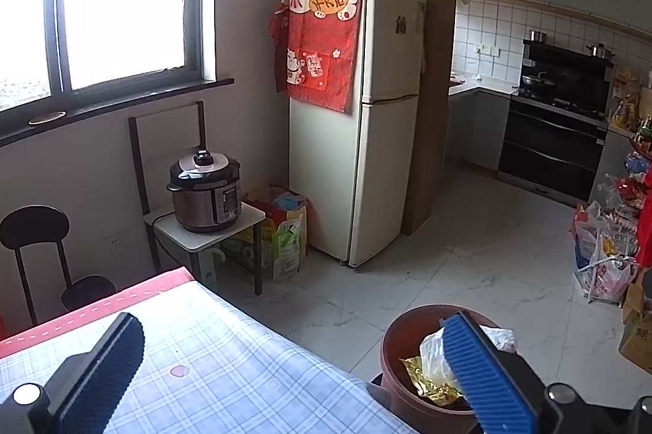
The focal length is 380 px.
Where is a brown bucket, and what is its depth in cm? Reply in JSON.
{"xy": [444, 425], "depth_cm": 49.0}
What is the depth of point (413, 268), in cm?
194.6
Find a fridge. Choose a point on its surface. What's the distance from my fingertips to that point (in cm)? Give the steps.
Where the fingertips would meet: pixel (293, 310), depth ~ 13.1 cm
Fridge: pixel (350, 161), depth ~ 169.4 cm
Forward = object depth - fingertip depth = 169.4 - 13.1 = 156.3 cm
Right of the fingertips ~ 25.3 cm
Down from the fingertips ~ -26.9 cm
Distance = sqrt(forward**2 + right**2 + down**2) = sqrt(156.3**2 + 25.3**2 + (-26.9)**2) = 160.6 cm
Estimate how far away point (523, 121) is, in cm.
269.7
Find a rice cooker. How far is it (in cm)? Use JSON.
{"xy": [204, 178], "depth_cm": 131.3}
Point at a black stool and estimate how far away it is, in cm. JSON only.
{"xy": [32, 225], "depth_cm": 90.2}
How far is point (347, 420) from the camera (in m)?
0.425
